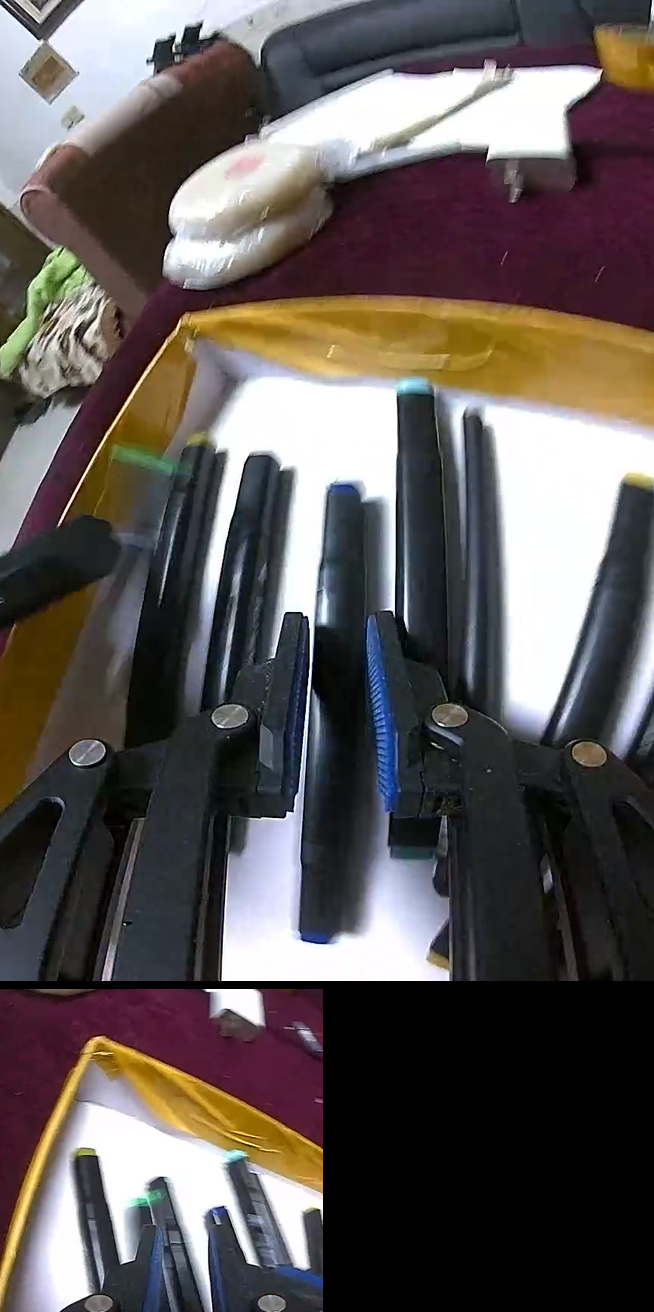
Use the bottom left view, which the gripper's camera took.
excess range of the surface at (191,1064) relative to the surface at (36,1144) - 10 cm
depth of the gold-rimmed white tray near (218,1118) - 20 cm
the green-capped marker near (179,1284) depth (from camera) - 15 cm
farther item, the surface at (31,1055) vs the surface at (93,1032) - the surface at (93,1032)
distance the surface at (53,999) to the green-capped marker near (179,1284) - 20 cm
